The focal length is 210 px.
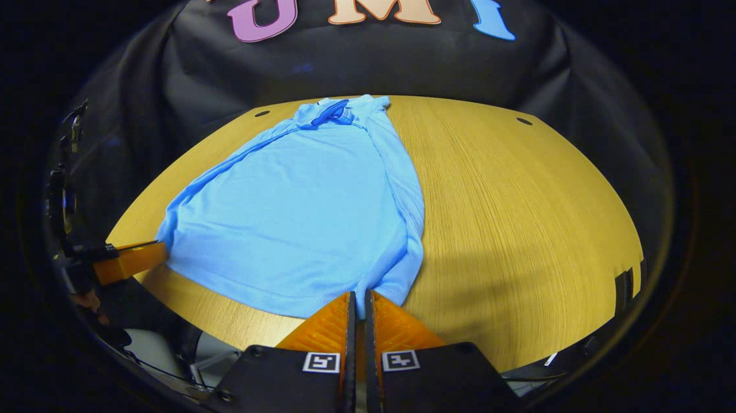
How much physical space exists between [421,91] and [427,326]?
0.717 m

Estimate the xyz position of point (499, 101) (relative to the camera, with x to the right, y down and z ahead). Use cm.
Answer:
(48.2, -43.0, 55.2)

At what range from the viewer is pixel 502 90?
1.683 feet

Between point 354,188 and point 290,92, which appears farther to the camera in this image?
point 290,92

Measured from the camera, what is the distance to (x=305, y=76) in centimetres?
55.7

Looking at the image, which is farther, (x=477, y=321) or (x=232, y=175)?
(x=232, y=175)

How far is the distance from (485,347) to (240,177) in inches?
14.66

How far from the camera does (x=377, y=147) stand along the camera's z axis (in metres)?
0.300

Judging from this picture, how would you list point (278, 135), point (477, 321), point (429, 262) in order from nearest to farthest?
1. point (477, 321)
2. point (429, 262)
3. point (278, 135)

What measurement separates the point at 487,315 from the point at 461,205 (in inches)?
5.11

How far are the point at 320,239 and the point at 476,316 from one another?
0.155 m

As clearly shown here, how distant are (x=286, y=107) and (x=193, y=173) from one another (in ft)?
1.337

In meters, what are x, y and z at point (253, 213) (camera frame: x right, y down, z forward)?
(-0.134, 0.008, 0.217)

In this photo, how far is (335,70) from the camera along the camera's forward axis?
54.3cm

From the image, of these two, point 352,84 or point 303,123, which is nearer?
point 303,123

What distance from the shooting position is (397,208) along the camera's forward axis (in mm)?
207

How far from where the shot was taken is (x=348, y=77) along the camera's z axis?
56.5 centimetres

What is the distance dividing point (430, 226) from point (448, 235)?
20 mm

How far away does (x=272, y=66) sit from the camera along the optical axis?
50.9 cm

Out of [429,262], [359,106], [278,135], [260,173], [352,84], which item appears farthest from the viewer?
[352,84]

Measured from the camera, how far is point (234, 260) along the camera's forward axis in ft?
0.557

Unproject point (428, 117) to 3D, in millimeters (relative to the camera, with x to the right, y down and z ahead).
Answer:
(137, -224, 410)

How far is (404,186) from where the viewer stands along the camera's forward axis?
0.743 feet
